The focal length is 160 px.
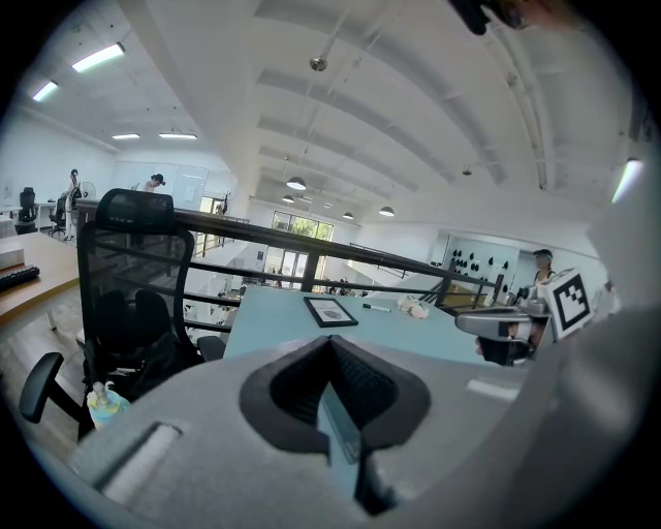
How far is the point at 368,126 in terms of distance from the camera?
2.76 metres

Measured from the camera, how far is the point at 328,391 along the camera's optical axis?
0.24 metres

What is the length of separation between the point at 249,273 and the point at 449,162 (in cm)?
480.9

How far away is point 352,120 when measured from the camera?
267.5cm

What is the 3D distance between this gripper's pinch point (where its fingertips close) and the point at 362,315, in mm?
566

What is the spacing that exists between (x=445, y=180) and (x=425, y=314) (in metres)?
4.97

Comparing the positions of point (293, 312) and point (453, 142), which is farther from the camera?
point (453, 142)

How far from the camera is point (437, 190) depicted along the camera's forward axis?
4177mm

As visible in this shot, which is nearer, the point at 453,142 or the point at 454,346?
the point at 454,346

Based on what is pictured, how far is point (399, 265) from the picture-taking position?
1.03 metres

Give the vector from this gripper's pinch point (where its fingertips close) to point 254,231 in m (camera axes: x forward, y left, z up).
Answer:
(0.560, 0.353, 0.183)

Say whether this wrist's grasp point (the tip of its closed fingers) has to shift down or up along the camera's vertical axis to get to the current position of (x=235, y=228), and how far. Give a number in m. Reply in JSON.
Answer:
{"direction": "up", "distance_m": 0.195}

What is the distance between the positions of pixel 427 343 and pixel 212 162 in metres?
5.50

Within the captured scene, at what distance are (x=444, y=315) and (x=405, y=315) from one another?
1.218ft

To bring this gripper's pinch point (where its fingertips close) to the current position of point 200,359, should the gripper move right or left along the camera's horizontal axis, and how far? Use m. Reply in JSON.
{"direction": "left", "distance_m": 0.511}

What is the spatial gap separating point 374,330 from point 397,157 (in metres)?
4.60

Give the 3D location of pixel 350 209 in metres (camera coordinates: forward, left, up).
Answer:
(6.524, -0.913, 2.206)

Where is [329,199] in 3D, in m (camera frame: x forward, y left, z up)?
(6.276, -0.017, 2.525)

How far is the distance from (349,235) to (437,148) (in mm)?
4317

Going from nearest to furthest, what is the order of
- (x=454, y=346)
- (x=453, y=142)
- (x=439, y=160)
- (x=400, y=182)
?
(x=454, y=346) → (x=453, y=142) → (x=439, y=160) → (x=400, y=182)

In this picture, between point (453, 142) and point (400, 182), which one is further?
point (400, 182)

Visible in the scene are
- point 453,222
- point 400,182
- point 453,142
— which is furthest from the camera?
point 400,182

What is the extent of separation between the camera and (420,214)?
4708 mm

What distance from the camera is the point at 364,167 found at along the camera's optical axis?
4331 mm

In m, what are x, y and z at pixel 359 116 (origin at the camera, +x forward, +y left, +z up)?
(2.394, -0.601, 2.850)

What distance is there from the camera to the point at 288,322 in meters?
0.46

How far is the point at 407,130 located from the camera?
2547mm
